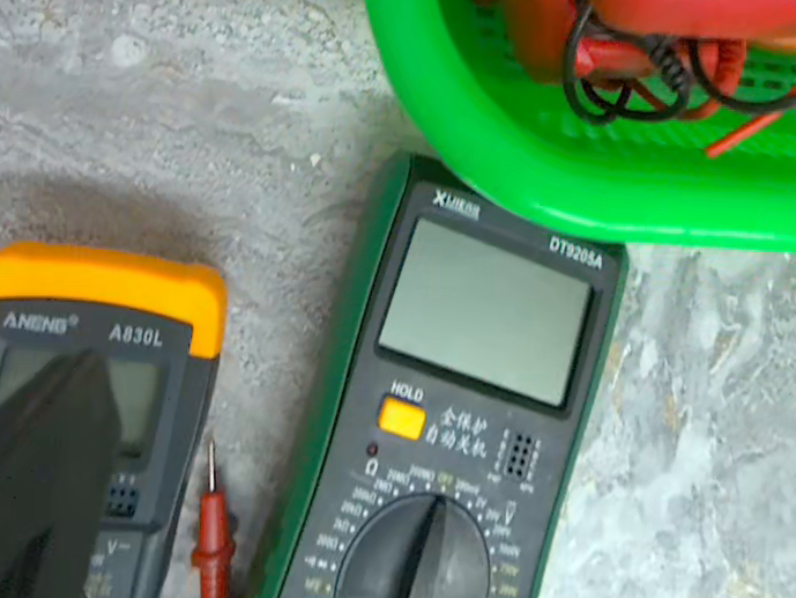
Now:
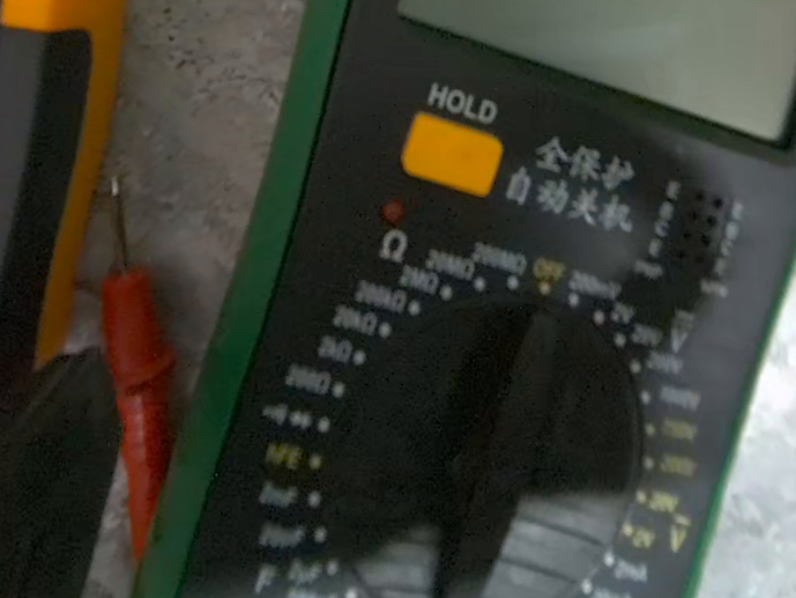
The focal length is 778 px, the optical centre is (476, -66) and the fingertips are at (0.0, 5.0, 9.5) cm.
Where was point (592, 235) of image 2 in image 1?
[466, 459]
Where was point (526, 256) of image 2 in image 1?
[434, 471]
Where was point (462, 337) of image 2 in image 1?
[407, 517]
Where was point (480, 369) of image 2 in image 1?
[411, 534]
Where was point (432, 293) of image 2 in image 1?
[389, 492]
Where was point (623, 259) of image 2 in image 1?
[481, 472]
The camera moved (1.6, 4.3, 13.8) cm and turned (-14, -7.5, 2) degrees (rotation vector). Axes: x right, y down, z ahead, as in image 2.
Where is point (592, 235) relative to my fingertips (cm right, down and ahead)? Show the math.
Match in image 1: (466, 459)
Lens distortion: small, but non-square pixels can throw off triangulation
Depth ~ 10.7 cm
Right of the camera ~ 1.6 cm
Down from the camera ~ 3.9 cm
Offset = (right, down, depth) - fingertips = (1.6, 3.9, 10.7) - (0.0, 5.0, 9.5) = (1.6, -1.1, 1.2) cm
Between the fingers? no
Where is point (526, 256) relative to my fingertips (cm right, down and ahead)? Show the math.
Match in image 1: (434, 471)
Lens distortion: small, but non-square pixels can throw off triangulation
Depth ~ 10.5 cm
Right of the camera ~ 0.7 cm
Down from the camera ~ 4.1 cm
Offset = (right, down, depth) - fingertips = (0.7, 4.1, 10.5) - (0.0, 5.0, 9.5) = (0.7, -0.9, 1.0) cm
Between the fingers? maybe
